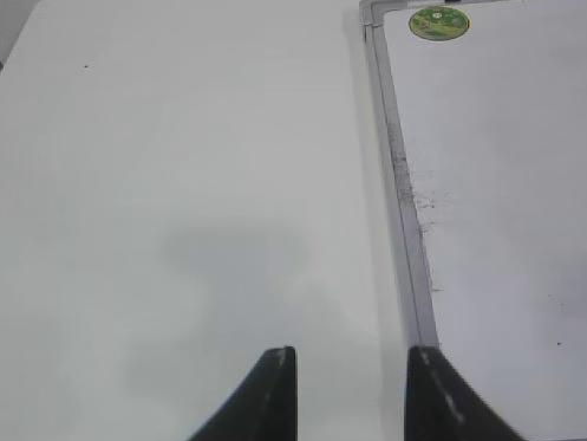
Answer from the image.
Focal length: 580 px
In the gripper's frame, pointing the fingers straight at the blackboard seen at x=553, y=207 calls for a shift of 138mm to the right and 46mm down.
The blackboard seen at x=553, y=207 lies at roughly 390mm from the camera.
